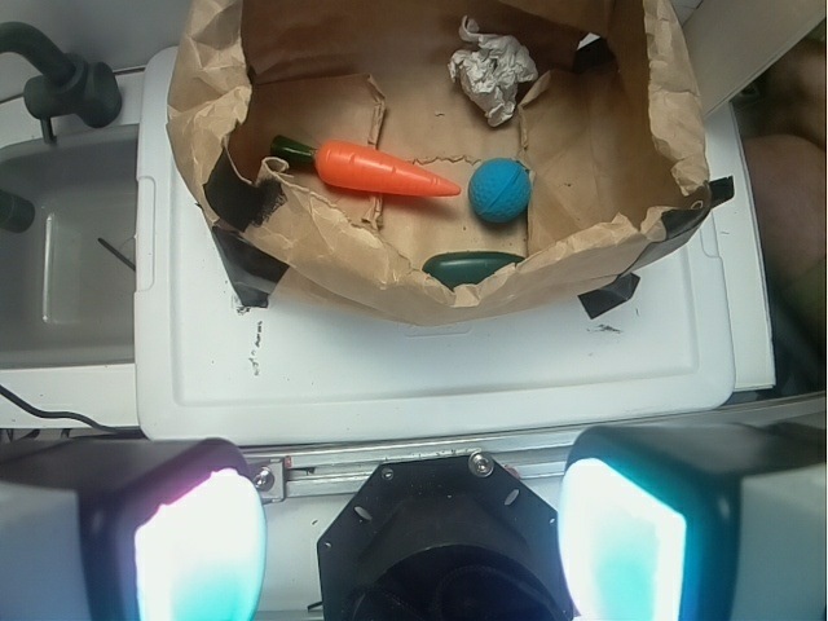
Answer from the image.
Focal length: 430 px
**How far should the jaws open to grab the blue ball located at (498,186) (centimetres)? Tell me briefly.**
3.8 cm, roughly.

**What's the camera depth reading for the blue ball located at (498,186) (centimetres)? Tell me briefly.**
Around 25.9 cm.

